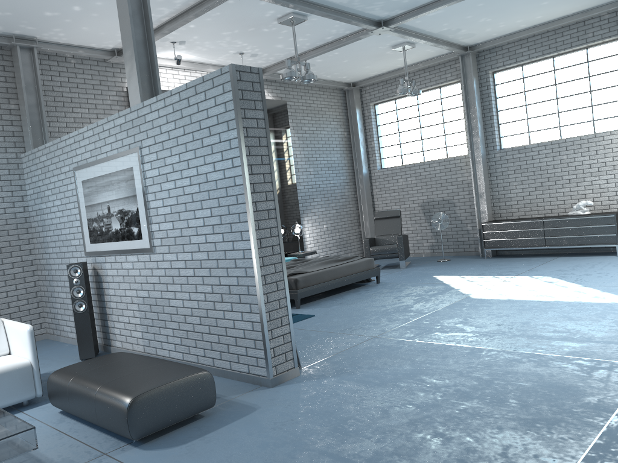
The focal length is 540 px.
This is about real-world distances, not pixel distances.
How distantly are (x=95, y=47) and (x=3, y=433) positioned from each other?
20.3 ft

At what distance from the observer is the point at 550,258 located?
913 cm

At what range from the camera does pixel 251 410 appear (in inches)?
146

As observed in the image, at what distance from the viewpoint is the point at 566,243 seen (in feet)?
29.6

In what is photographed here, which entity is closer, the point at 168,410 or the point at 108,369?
the point at 168,410

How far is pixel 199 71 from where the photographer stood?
30.5 ft

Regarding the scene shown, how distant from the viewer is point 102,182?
562 centimetres

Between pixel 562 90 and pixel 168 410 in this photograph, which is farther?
pixel 562 90

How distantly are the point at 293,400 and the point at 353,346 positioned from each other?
4.45 ft

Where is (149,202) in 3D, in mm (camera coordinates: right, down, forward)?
(-1502, -276, 5055)

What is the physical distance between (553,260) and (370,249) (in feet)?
10.4

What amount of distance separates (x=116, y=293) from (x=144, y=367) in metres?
2.10

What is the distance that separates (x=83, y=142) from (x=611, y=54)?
27.2 ft

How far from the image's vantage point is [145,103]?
16.1ft

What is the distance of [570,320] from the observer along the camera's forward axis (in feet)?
16.6

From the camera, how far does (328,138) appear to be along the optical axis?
11691 mm

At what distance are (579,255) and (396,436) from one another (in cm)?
734

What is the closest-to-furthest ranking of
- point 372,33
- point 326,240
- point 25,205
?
point 25,205 < point 372,33 < point 326,240

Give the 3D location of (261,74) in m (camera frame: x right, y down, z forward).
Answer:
(-0.38, -1.25, 4.25)

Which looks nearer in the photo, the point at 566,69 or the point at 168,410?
the point at 168,410

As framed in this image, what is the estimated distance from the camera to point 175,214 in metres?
4.79

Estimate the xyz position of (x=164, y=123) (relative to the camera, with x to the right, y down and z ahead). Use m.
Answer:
(-1.28, -0.95, 4.74)

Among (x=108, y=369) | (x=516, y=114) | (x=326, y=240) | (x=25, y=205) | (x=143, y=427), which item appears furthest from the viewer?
(x=326, y=240)
